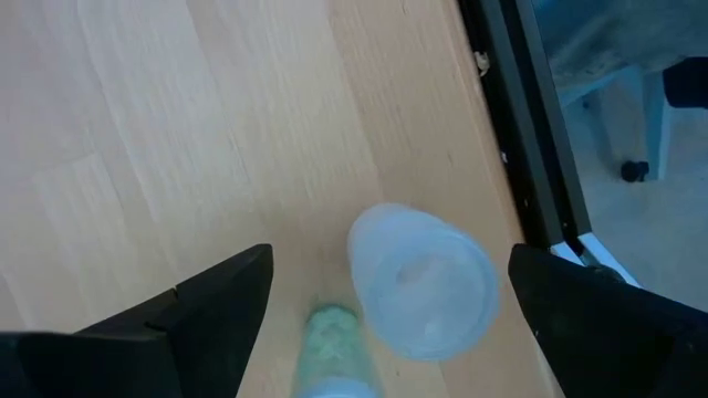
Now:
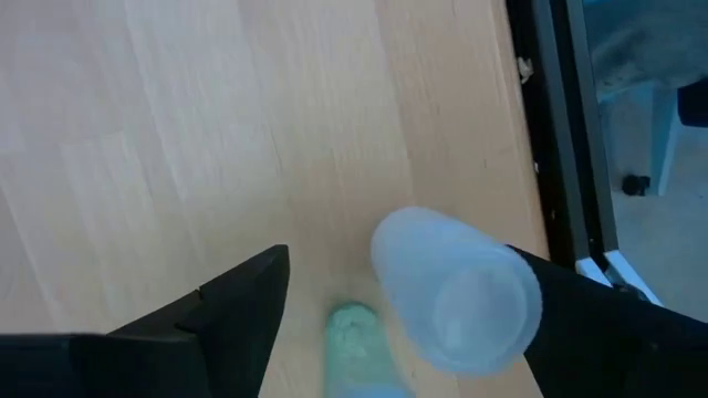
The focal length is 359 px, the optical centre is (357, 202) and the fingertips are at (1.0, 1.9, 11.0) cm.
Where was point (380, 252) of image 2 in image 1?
[353, 251]
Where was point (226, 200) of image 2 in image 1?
[197, 212]
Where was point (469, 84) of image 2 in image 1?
[427, 81]
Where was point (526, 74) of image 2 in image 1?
[484, 67]
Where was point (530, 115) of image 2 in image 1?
[491, 107]
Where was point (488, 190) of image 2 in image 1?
[456, 184]
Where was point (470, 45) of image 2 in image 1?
[425, 44]
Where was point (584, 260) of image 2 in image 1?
[558, 245]
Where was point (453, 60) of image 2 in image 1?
[408, 59]
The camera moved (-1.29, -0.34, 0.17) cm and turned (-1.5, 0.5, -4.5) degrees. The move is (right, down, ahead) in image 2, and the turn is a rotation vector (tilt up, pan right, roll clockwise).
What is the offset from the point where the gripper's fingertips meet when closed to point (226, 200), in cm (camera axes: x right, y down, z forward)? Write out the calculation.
Match in image 1: (197, 212)
Lens distortion: small
Corrected for the turn = (197, 212) rotated by (1.5, -0.5, 4.5) degrees = (193, 190)
Disparity in x = 193 - 226 = -33 px
Pixels from centre = 193 - 357 = -164 px
Depth = (focal length · move right - pixels from centre · move ahead) / disparity = (359 · (-1.29) - (-164) · 0.17) / (-33) = (-463.11 - (-27.88)) / (-33) = -435.23 / (-33) = 13.2 cm
Right of the camera = (x - centre x) · depth / focal length = (226 - 357) · 13.2 / 359 = -4.8 cm
Down from the camera = (y - centre y) · depth / focal length = (200 - 202) · 13.2 / 359 = -0.1 cm
From the fingertips = (right, down, depth) - fingertips = (-4.8, -0.1, 13.2) - (1.0, 1.9, 11.0) = (-5.8, -2.0, 2.2) cm
Between the fingers? no
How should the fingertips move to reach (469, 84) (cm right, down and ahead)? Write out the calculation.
Match in image 1: (427, 81)
Lens distortion: small
Corrected for the turn = (427, 81) rotated by (1.5, -0.5, 4.5) degrees = (434, 76)
Disparity in x = 434 - 469 = -35 px
Pixels from centre = 434 - 357 = 77 px
Depth = (focal length · move right - pixels from centre · move ahead) / disparity = (359 · (-1.29) - 77 · 0.17) / (-35) = (-463.11 - 13.09) / (-35) = -476.2 / (-35) = 13.6 cm
Right of the camera = (x - centre x) · depth / focal length = (469 - 357) · 13.6 / 359 = 4.2 cm
Down from the camera = (y - centre y) · depth / focal length = (84 - 202) · 13.6 / 359 = -4.5 cm
From the fingertips = (right, down, depth) - fingertips = (4.2, -4.5, 13.6) - (1.0, 1.9, 11.0) = (3.2, -6.4, 2.6) cm
Between the fingers? no
